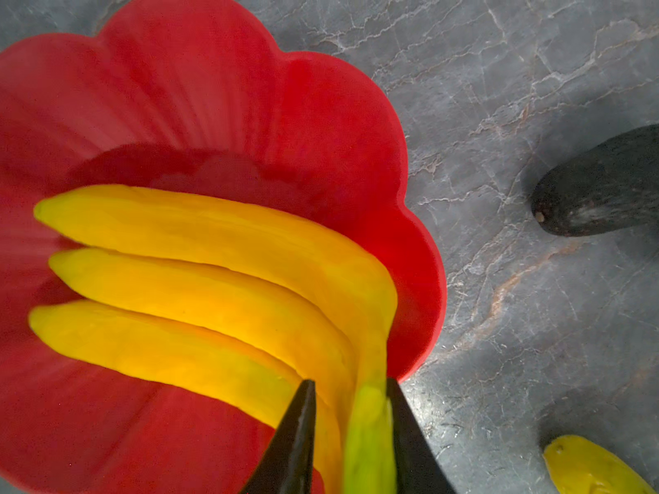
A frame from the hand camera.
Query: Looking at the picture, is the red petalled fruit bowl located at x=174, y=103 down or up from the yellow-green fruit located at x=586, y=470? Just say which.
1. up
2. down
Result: 1. up
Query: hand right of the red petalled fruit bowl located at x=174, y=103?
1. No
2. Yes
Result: 2. Yes
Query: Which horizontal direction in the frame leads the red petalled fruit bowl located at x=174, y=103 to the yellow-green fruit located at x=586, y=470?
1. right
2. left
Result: 1. right
